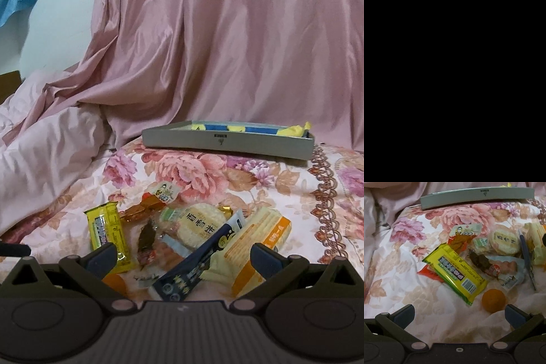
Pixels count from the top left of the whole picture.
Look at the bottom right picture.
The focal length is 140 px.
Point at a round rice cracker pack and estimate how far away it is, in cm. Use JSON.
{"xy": [505, 241], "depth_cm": 28.3}
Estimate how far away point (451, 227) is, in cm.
36.3
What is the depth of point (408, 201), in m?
0.452
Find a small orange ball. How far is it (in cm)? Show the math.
Pixel: (493, 300)
Edges: (481, 304), (506, 296)
Size in pixels = √((506 − 481)² + (304 − 296)²) = 26 px
Physical size ≈ 4.1 cm
Depth = focal length × physical size / size in pixels = 140 × 4.1 / 26 = 22.1 cm
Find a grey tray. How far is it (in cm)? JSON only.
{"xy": [476, 196], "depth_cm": 34.5}
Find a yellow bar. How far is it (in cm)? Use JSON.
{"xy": [456, 272], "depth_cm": 23.2}
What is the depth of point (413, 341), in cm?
6.1
